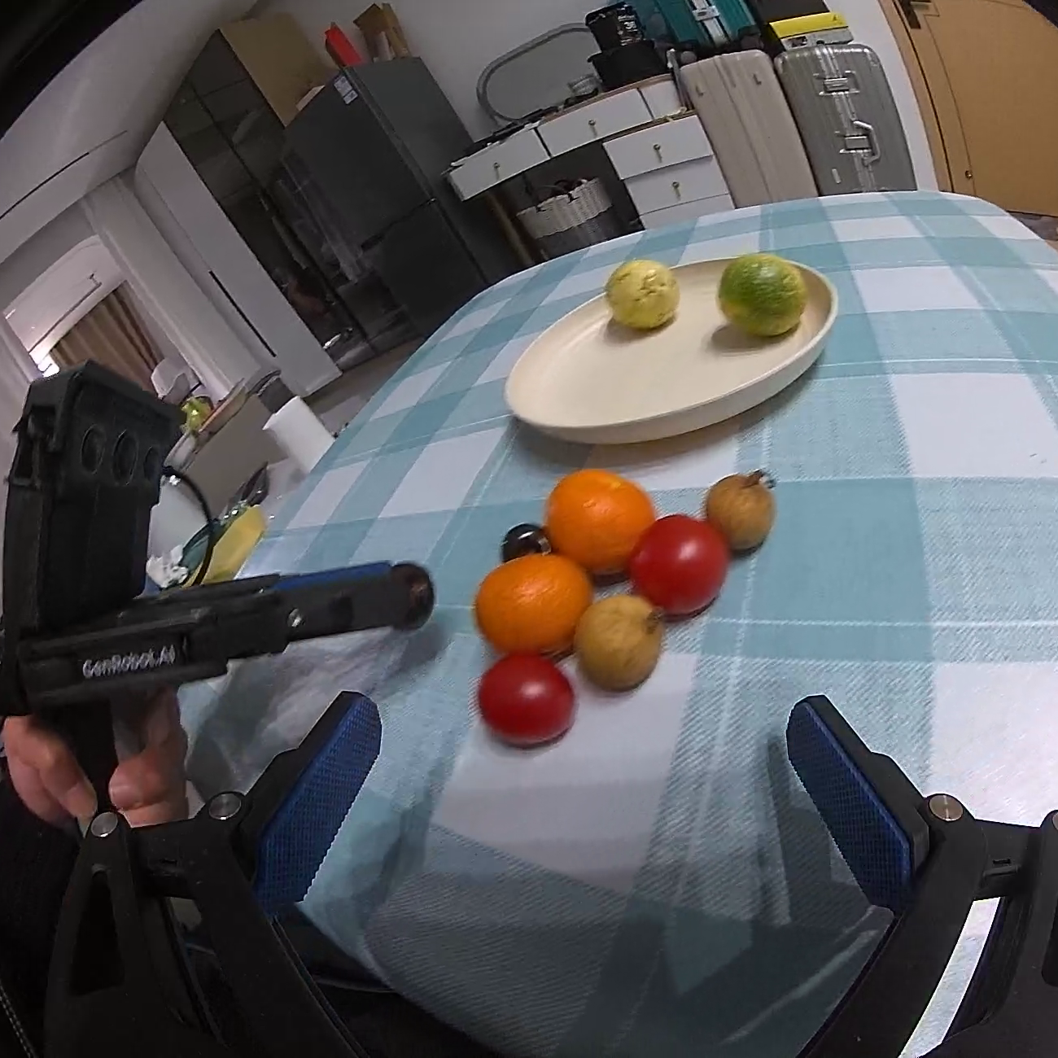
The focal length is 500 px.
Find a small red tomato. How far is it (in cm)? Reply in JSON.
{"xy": [683, 556], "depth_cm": 14.8}
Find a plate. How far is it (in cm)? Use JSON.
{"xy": [597, 380], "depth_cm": 29.1}
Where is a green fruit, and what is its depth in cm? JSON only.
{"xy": [760, 291], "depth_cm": 21.5}
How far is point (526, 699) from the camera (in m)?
0.14
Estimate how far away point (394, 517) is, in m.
0.30
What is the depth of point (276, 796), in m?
0.07
